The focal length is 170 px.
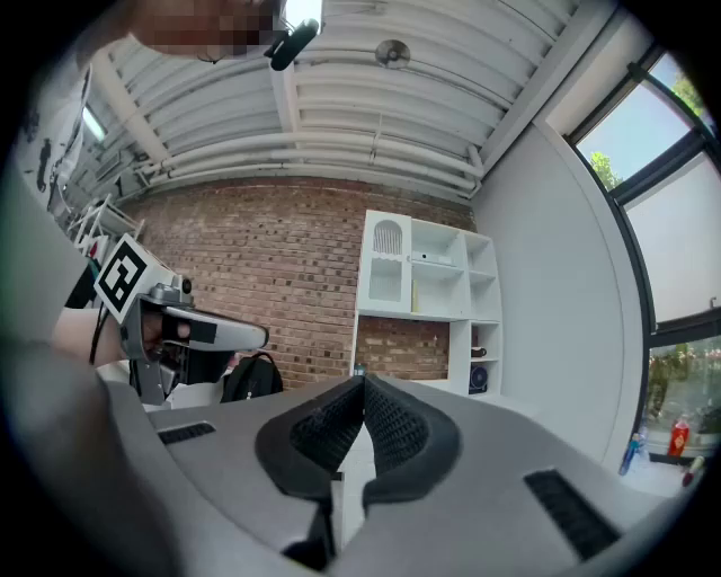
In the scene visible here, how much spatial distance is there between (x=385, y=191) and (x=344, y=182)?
1.426ft

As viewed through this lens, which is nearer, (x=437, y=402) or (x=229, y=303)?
(x=437, y=402)

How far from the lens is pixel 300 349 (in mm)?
1147

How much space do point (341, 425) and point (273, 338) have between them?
1.279 meters

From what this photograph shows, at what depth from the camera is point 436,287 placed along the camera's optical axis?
1286 mm

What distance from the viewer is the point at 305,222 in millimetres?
1393

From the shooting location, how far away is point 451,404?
6.9cm

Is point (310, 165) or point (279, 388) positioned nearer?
point (279, 388)

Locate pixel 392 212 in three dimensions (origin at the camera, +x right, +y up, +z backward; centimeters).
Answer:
(27.2, 73.5, -151.7)

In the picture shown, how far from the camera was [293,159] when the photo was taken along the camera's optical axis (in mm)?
1367

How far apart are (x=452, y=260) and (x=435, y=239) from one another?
11.44 inches

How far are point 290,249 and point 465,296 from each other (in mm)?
1373

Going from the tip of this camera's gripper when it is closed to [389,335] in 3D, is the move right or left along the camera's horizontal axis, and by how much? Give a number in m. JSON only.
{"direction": "right", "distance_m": 0.196}

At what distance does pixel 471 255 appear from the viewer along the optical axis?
54.02 inches

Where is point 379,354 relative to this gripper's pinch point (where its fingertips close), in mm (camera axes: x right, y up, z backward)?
(118, -418, -1094)

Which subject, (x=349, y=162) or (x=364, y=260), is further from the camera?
(x=349, y=162)

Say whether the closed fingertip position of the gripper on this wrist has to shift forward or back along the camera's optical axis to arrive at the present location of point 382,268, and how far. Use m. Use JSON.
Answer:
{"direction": "forward", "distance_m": 0.913}

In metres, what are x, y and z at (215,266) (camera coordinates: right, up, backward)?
(-1.299, 0.207, -1.212)

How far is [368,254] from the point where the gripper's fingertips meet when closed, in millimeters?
947

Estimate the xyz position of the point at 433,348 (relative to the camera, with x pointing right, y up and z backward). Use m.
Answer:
(0.546, -0.463, -1.251)

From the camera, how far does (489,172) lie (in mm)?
1332

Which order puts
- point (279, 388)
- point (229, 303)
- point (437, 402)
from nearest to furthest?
1. point (437, 402)
2. point (279, 388)
3. point (229, 303)

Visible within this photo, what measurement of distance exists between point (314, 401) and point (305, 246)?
1410 millimetres

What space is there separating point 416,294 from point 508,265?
870 millimetres

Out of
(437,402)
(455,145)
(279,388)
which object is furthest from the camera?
(455,145)

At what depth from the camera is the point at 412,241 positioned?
131.8 centimetres

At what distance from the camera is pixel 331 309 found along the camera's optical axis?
4.075 feet
